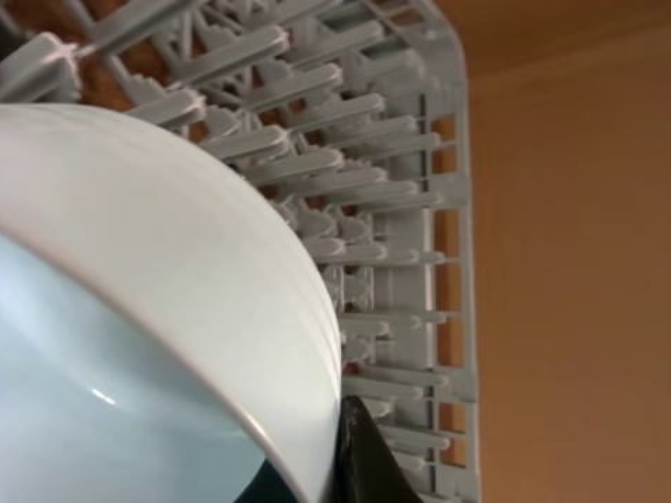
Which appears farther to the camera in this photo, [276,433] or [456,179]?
[456,179]

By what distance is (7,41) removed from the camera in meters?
0.191

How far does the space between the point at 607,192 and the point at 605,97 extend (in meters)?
0.116

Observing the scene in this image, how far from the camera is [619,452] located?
1.744 feet

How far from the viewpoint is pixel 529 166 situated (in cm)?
59.7

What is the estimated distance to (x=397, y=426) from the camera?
1.397ft

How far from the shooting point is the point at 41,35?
13.8 centimetres

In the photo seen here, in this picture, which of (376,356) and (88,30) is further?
(376,356)

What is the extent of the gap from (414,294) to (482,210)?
23.9 centimetres

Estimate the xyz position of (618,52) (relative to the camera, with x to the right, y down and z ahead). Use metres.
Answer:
(0.339, -0.238, 0.543)

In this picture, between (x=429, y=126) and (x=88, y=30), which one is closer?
(x=88, y=30)

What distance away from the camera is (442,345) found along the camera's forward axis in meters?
0.445

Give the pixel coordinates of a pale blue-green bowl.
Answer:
(94, 308)

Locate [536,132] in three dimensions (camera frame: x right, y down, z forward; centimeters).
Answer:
(26.1, -15.6, 59.3)

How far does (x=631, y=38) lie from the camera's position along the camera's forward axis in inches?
21.01

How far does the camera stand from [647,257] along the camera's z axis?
525mm

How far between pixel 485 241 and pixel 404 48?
292mm

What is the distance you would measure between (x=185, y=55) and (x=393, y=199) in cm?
22.6
